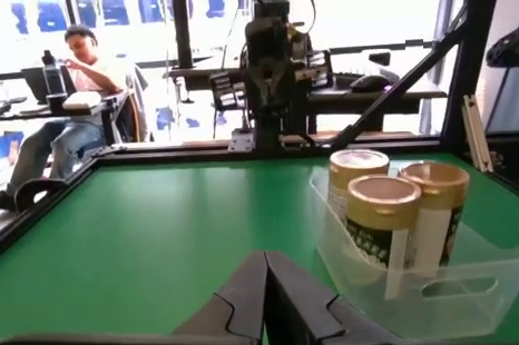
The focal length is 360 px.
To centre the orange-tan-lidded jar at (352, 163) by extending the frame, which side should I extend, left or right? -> right
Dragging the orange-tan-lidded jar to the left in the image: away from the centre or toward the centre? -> toward the centre
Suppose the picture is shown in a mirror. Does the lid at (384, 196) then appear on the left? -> yes
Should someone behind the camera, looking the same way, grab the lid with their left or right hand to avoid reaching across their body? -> right
